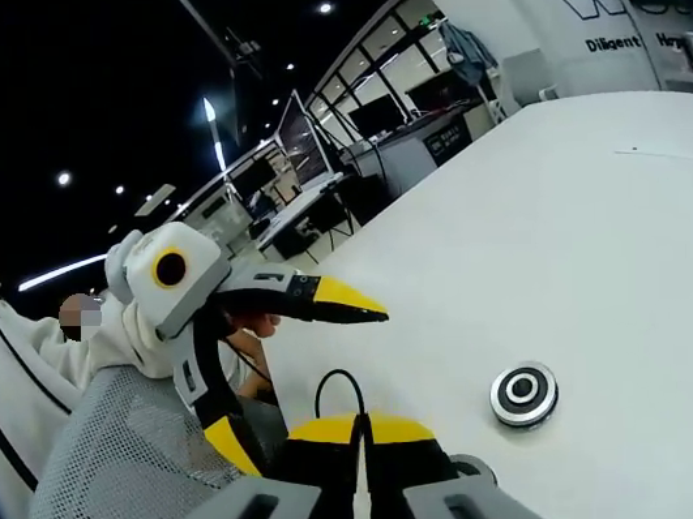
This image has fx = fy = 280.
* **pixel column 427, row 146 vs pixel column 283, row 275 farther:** pixel column 427, row 146
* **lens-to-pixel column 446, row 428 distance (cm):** 15.0
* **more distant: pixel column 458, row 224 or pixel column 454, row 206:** pixel column 454, row 206
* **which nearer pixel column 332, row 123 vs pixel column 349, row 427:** pixel column 349, row 427
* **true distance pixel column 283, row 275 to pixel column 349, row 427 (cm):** 13.0
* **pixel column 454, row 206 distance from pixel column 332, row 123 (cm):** 524.5
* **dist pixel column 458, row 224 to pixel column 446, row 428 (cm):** 28.7
